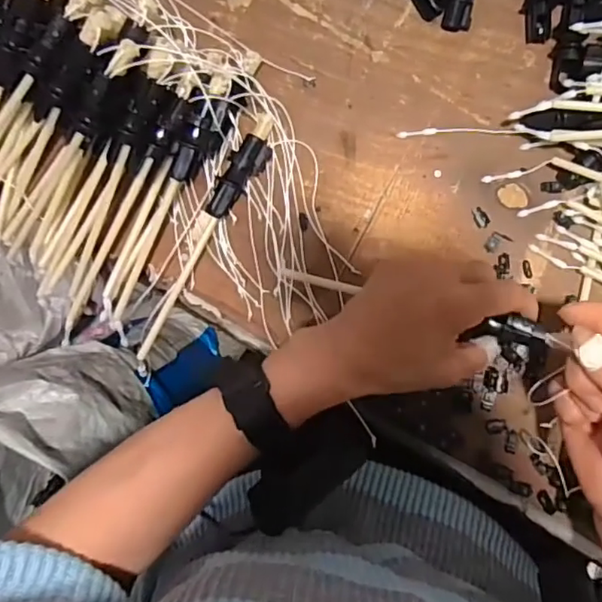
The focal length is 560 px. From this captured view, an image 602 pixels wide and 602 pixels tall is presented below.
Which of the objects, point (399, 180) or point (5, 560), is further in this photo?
point (399, 180)

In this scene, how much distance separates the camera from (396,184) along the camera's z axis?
1.381 feet

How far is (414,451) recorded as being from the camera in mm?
405

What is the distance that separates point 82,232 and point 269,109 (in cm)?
16.6

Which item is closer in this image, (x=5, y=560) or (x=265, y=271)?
(x=5, y=560)

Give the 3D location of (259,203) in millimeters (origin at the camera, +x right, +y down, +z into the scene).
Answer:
(-30, -76, 433)

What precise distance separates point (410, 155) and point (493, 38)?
11.4 centimetres

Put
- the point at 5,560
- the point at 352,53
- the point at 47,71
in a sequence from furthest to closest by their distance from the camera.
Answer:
the point at 352,53 → the point at 47,71 → the point at 5,560

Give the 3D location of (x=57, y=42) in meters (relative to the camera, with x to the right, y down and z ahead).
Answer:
(-0.156, -0.169, 0.374)

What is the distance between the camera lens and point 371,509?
1.258 ft

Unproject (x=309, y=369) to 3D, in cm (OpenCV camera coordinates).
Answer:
(0.6, 3.7, 31.8)

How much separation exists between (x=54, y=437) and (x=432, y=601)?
0.491 m

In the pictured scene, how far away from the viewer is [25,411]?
25.38 inches

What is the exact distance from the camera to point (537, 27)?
1.284ft

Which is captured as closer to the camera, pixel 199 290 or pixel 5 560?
pixel 5 560

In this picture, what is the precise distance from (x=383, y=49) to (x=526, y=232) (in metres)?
0.182

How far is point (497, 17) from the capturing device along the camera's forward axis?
408mm

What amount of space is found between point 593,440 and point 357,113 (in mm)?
282

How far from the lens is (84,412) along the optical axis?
0.649 meters

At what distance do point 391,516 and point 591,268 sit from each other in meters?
0.224

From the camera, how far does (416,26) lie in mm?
418

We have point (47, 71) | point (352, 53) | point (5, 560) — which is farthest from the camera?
point (352, 53)

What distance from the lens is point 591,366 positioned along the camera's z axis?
0.936 ft
